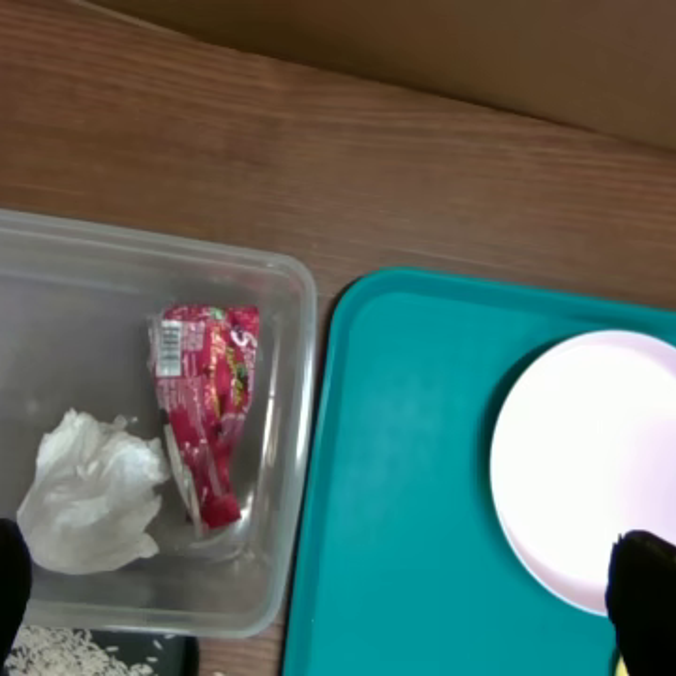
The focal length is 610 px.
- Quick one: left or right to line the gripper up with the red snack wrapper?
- left
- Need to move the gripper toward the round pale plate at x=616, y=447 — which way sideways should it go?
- right
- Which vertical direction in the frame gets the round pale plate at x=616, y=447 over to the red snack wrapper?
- up
